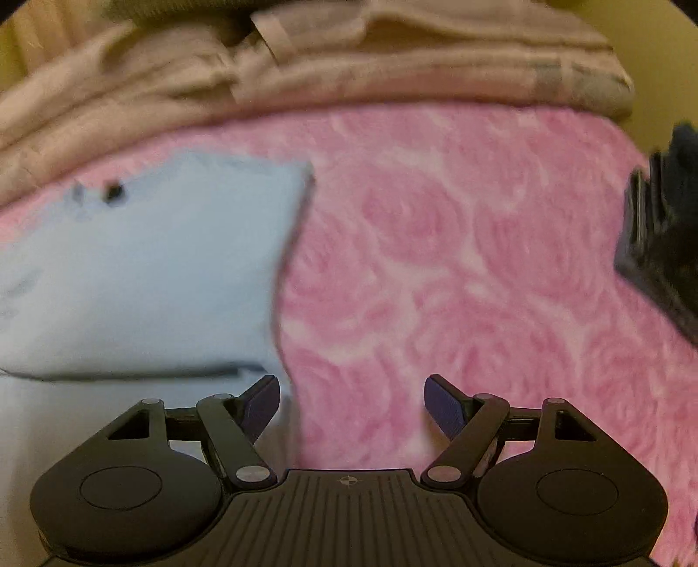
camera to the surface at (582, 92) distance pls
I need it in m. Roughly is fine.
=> About 0.38m.
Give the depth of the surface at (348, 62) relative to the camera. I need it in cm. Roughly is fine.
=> About 33cm.
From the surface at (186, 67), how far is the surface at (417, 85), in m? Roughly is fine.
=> About 0.31m.
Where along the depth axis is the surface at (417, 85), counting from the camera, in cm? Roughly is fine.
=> About 37cm.
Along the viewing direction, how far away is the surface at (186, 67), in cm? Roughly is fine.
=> About 30cm.
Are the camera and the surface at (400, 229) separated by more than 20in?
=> Nope.
